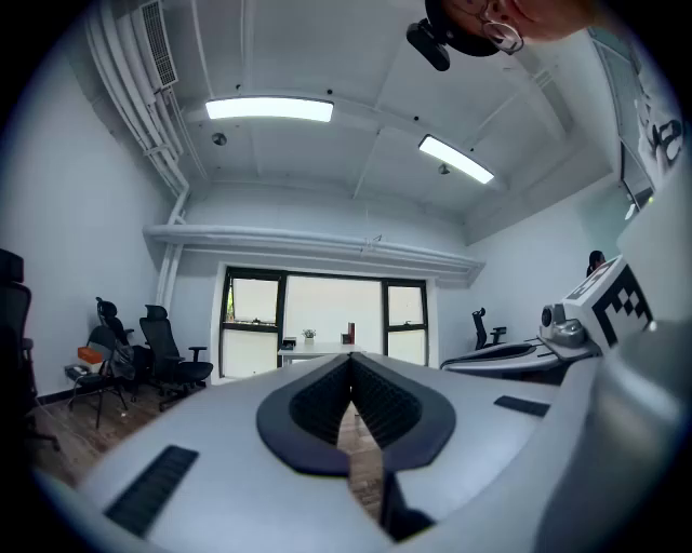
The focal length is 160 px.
point (x=422, y=360) depth estimate ... 2.75 m
point (x=448, y=348) z distance from camera ... 2.57 m
viewer distance to point (x=325, y=230) ... 2.32 m
point (x=342, y=224) or point (x=409, y=217) nearer camera ... Point (x=342, y=224)
